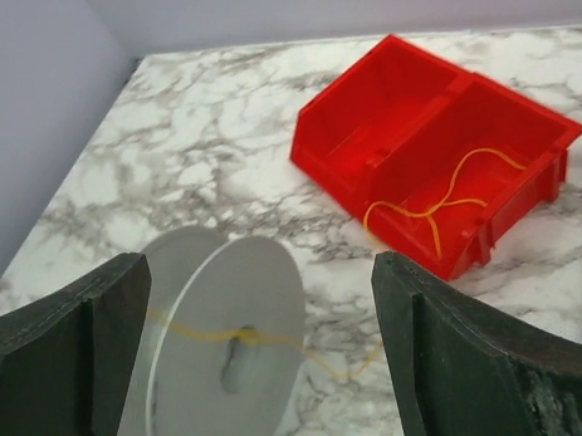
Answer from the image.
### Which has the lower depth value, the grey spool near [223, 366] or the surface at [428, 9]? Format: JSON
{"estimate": "grey spool near [223, 366]"}

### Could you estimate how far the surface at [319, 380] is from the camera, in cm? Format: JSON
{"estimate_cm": 46.5}

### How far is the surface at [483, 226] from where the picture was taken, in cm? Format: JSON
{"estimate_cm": 40.0}

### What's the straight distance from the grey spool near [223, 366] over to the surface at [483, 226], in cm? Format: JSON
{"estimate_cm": 23.3}

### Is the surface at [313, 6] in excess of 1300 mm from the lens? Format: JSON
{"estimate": false}

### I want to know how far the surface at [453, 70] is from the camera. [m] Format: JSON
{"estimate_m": 0.495}

